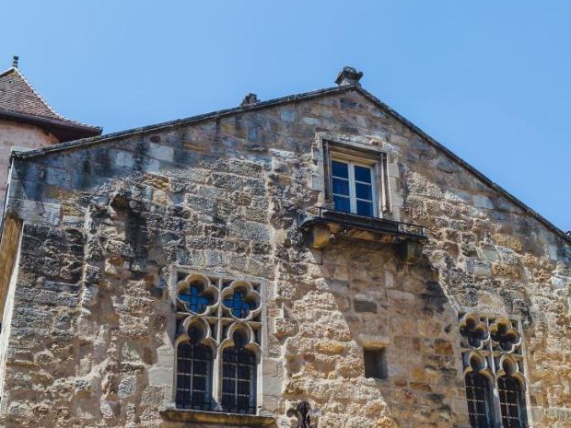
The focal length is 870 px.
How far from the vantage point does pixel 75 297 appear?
11963 millimetres

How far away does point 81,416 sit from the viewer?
11.3 m

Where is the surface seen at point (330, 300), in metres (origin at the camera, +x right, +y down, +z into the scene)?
(0.71, 1.37, 13.68)

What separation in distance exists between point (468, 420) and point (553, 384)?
1.98 m

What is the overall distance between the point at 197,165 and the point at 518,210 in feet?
20.6

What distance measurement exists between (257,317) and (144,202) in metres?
2.42

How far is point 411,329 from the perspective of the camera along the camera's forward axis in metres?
14.0

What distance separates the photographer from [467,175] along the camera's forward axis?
52.7 ft

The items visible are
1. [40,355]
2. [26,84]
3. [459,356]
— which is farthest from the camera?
[26,84]

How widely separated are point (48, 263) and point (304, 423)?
176 inches

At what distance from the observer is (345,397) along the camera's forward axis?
12968mm

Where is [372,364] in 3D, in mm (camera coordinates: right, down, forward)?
(1383, 2384, 13662)

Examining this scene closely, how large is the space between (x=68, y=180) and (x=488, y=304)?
7284 millimetres

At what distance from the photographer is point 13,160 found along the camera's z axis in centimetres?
1251

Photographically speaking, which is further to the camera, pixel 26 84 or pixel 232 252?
pixel 26 84

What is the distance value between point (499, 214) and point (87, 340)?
805 centimetres

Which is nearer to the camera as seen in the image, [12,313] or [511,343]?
[12,313]

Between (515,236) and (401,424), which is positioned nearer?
(401,424)

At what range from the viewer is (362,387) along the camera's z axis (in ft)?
43.1

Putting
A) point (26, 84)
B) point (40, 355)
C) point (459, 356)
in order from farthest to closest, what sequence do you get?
1. point (26, 84)
2. point (459, 356)
3. point (40, 355)

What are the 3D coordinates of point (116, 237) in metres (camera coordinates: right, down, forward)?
(-2.45, 0.34, 12.65)

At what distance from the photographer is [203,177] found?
13742 millimetres

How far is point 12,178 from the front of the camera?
1234 centimetres
